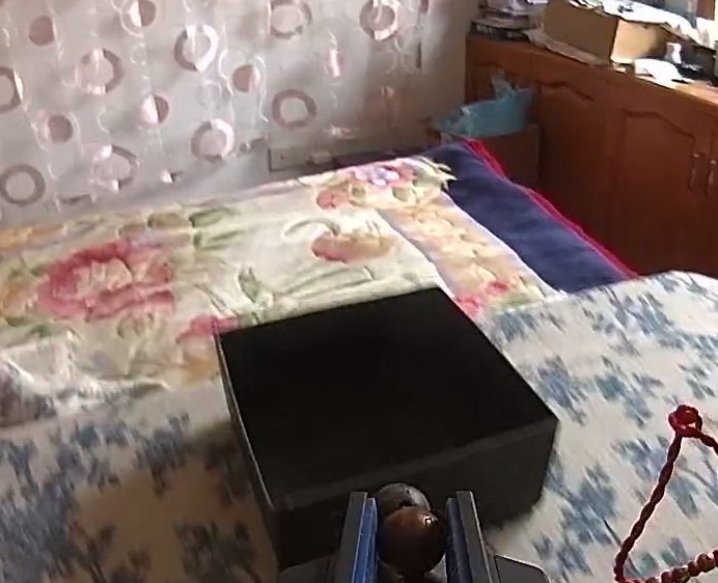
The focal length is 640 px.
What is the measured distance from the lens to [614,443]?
1.055ft

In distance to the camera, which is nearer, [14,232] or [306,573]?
[306,573]

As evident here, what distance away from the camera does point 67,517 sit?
0.948 feet

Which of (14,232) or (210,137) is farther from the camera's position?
(210,137)

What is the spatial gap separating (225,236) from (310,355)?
0.94m

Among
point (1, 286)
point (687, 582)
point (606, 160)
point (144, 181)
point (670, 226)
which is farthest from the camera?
point (144, 181)

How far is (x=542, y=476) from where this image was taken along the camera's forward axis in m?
0.27

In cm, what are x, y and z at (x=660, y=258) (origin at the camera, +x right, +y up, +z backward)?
(81.2, 10.2, -159.6)

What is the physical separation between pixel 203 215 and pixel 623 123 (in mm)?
1134

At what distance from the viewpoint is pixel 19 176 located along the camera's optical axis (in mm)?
1845

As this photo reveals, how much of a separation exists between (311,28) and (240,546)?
2.00 metres

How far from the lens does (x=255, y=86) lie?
6.694 feet

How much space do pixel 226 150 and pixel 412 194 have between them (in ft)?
3.12

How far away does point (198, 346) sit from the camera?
2.972 ft

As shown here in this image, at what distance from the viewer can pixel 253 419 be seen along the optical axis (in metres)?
0.33

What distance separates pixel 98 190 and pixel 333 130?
826 millimetres

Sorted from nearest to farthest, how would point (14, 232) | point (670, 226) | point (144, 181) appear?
1. point (14, 232)
2. point (670, 226)
3. point (144, 181)

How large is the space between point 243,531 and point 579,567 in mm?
157

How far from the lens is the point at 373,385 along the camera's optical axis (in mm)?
361

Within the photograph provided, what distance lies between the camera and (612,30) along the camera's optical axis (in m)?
1.58

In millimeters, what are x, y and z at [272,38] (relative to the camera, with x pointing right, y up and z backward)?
(-294, 835, -1981)

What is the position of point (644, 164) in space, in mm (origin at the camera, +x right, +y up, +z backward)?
(762, 358, -1582)

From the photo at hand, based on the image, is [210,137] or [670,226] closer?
[670,226]
